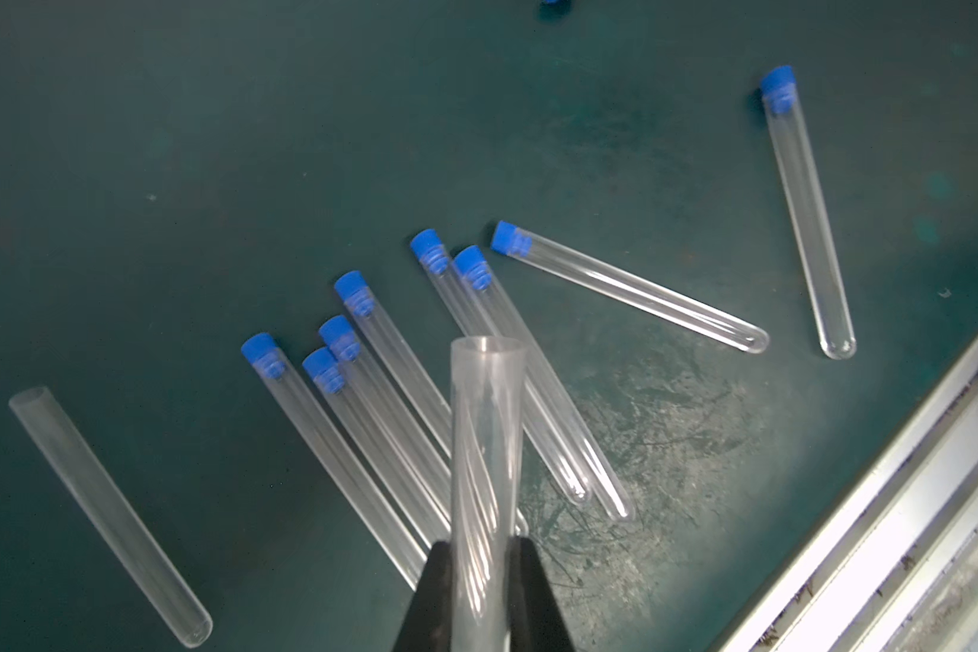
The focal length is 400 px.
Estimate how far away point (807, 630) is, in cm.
20.5
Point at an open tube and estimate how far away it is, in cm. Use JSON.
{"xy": [109, 517], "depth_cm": 19.9}
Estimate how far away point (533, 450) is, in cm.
21.0
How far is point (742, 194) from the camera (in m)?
0.229
